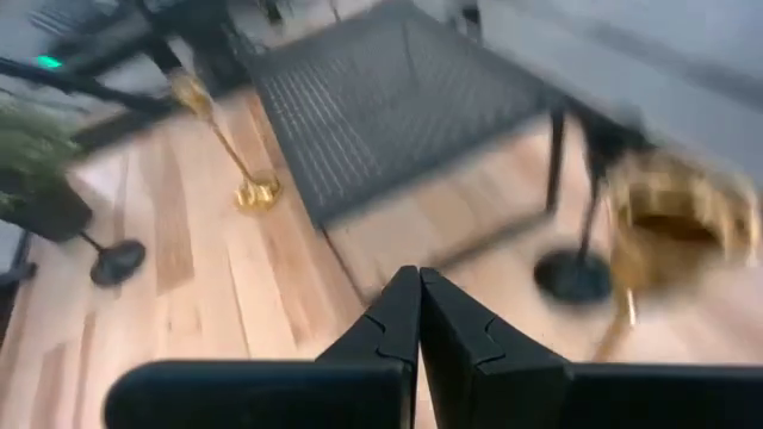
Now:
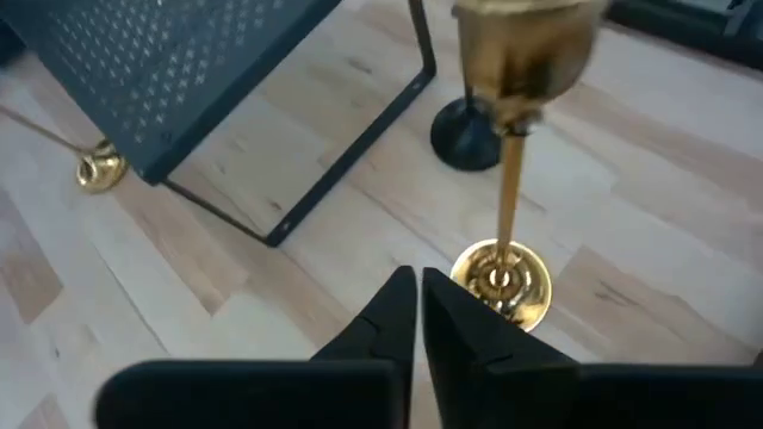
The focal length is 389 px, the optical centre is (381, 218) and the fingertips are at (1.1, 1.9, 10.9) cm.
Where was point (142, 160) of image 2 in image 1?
[314, 207]
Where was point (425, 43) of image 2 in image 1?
[552, 190]
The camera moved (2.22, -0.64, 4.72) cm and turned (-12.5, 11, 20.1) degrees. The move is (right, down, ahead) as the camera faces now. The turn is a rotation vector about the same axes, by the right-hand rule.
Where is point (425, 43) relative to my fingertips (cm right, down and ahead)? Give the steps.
In image 1: (552, 190)
Lens distortion: small, but there's too little parallax to triangulate reliably
Depth by eye ≈ 31.3 cm
Right of the camera = (x - centre x) · depth / focal length = (425 - 381) · 31.3 / 389 = 3.5 cm
Down from the camera = (y - centre y) · depth / focal length = (43 - 218) · 31.3 / 389 = -14.1 cm
From the fingertips = (right, down, depth) - fingertips = (3.5, -14.1, 31.3) - (1.1, 1.9, 10.9) = (2.4, -16.0, 20.4) cm
Between the fingers? no
